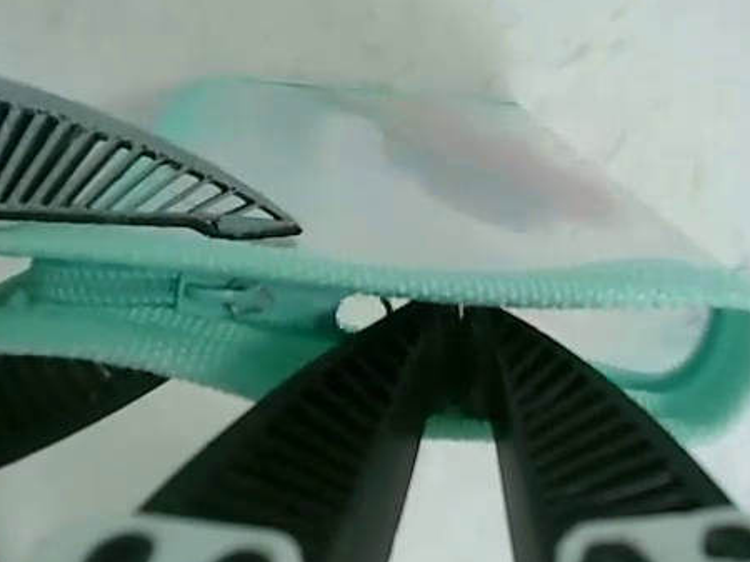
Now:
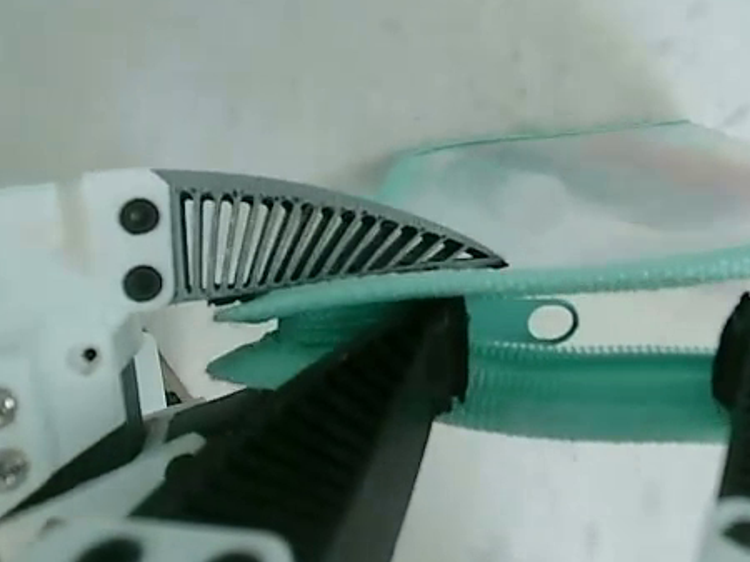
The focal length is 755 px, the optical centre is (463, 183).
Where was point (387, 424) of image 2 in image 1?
on the gripper
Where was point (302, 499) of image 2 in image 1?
on the gripper
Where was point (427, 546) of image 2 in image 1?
hidden
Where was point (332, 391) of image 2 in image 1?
on the gripper
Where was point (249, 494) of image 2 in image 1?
on the gripper
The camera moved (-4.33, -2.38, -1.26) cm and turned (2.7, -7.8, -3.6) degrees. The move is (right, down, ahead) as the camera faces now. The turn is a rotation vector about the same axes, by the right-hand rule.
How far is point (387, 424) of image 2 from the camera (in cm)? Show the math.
Match in image 1: it moves with the camera, so can't triangulate
Depth by eye ≈ 9.8 cm
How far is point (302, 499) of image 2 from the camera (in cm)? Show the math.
Match in image 1: it moves with the camera, so can't triangulate
Depth by eye ≈ 8.5 cm
